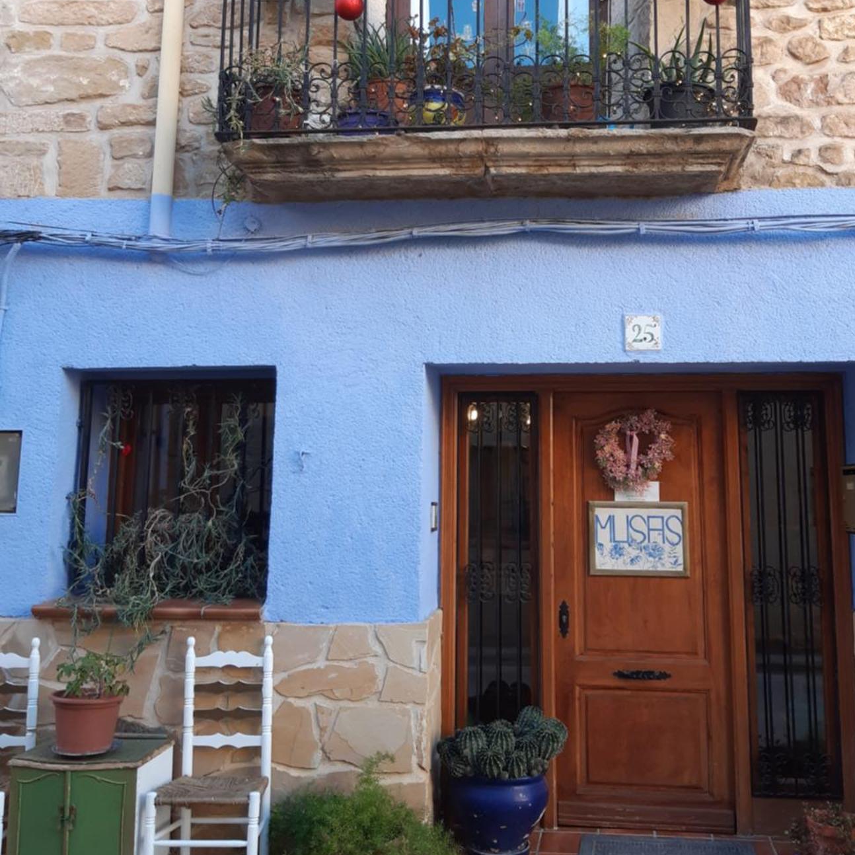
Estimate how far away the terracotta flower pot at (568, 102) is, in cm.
461.3
